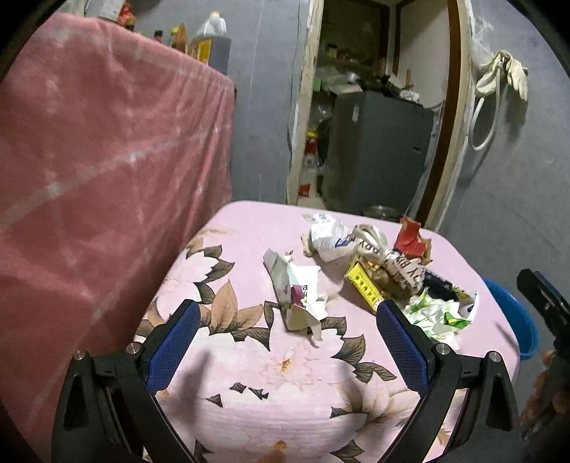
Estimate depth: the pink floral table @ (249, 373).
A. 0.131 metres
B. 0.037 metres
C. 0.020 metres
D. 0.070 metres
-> A. 0.131 metres
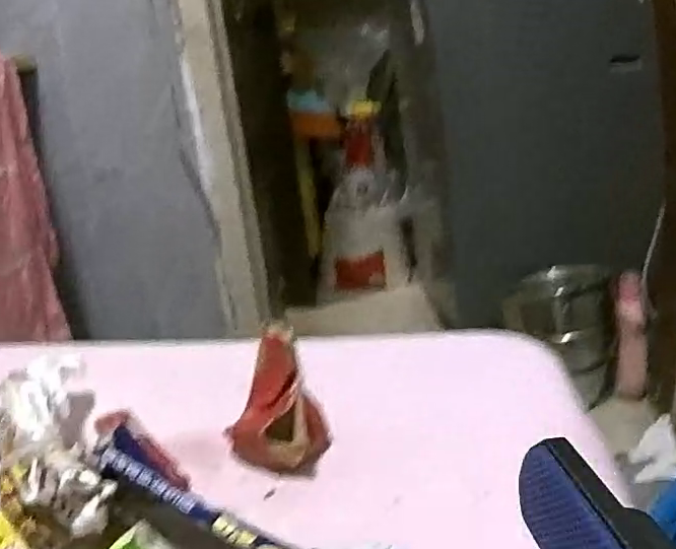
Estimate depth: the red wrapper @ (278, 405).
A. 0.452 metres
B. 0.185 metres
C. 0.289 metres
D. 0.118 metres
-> C. 0.289 metres
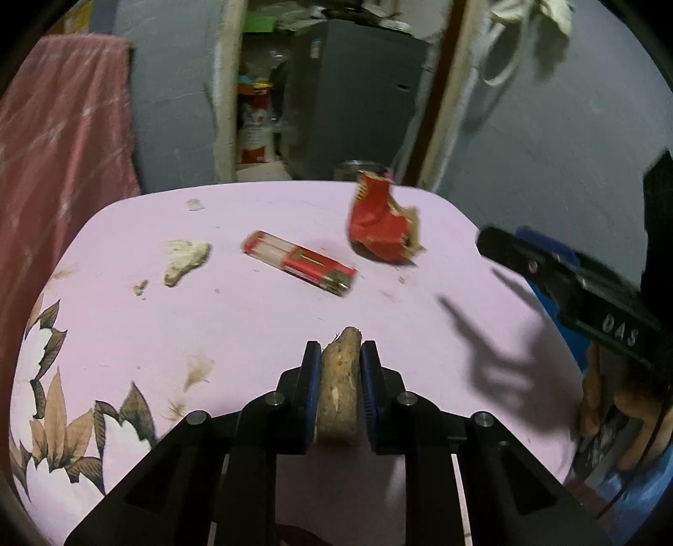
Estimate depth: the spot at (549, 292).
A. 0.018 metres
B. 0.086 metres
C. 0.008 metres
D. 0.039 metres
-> B. 0.086 metres
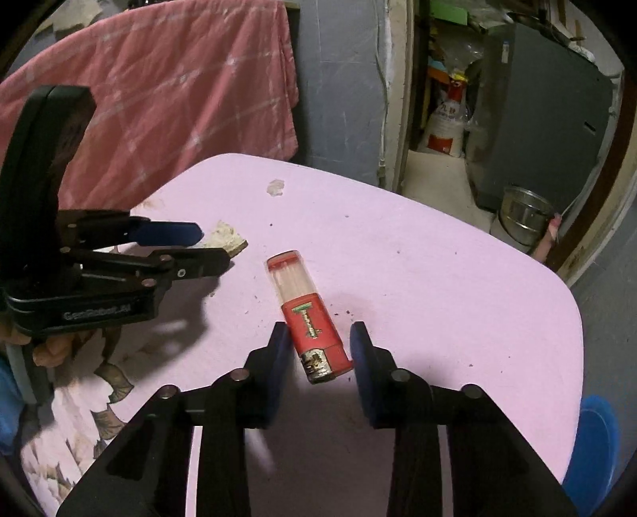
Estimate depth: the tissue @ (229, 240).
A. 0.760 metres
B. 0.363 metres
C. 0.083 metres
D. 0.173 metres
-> D. 0.173 metres
